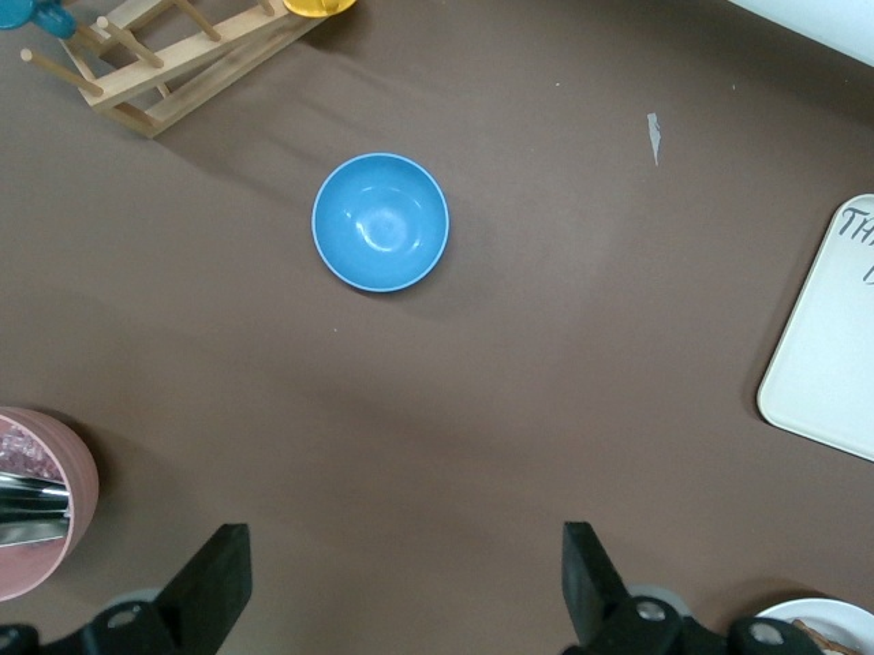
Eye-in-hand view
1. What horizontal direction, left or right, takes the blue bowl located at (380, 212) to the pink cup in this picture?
left
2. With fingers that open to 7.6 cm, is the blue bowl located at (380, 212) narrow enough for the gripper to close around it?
no
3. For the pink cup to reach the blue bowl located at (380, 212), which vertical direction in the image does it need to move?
up
